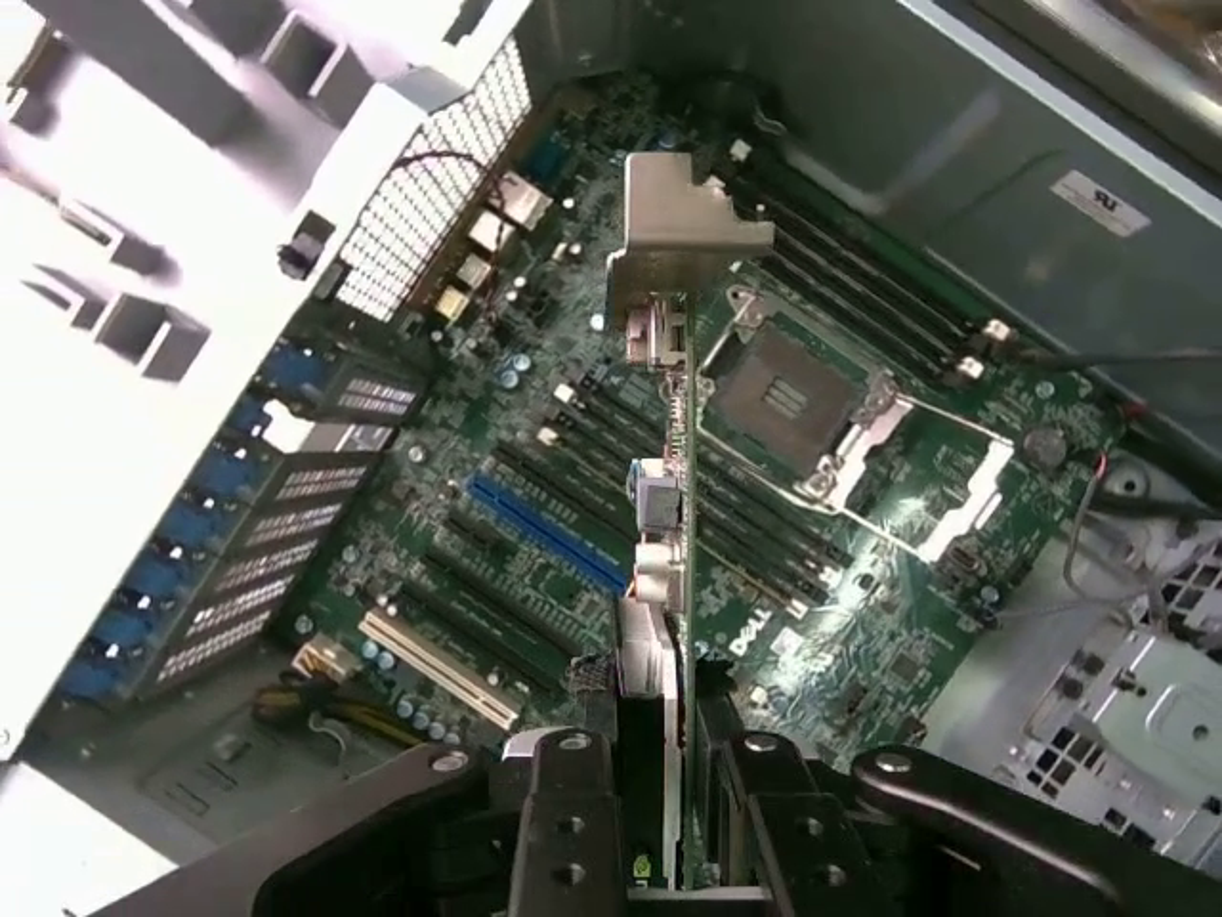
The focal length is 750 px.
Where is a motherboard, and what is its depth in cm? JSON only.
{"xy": [888, 476], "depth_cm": 35.7}
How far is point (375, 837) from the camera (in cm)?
8.6
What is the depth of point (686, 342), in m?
0.14
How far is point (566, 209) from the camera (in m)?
0.35
